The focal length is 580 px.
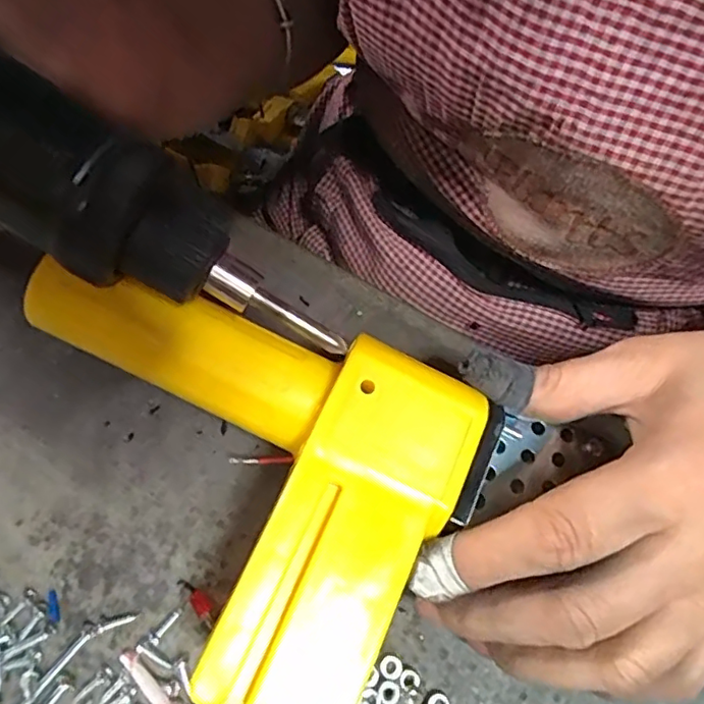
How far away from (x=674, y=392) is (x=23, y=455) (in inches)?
8.96

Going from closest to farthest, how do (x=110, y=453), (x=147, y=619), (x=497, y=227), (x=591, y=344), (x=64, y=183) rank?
(x=64, y=183)
(x=147, y=619)
(x=110, y=453)
(x=497, y=227)
(x=591, y=344)

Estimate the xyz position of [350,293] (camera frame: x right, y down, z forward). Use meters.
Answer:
(0.000, -0.025, 0.250)

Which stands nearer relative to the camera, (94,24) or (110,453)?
(94,24)

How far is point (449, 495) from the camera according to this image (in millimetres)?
168

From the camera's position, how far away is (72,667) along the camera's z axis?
197 mm

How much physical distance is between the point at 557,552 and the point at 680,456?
40 mm

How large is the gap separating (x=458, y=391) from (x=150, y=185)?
10.6 centimetres

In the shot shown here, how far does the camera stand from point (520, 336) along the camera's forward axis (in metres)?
0.342

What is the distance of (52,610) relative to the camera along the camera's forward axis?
0.205 m

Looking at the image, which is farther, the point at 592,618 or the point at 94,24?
the point at 94,24

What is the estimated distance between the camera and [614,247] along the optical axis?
0.257 m

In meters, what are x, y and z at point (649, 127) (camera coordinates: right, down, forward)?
(0.105, -0.079, 0.200)

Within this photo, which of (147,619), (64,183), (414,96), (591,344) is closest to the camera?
(64,183)

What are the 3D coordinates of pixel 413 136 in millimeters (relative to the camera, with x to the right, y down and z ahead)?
(33, -115, 307)

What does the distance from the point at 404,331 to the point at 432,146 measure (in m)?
0.117

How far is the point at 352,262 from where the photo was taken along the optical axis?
14.98 inches

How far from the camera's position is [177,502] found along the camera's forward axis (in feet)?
0.717

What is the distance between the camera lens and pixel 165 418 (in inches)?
9.04

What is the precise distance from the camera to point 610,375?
0.599 ft

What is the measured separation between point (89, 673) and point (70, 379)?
0.353 ft

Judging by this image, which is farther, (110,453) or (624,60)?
(110,453)
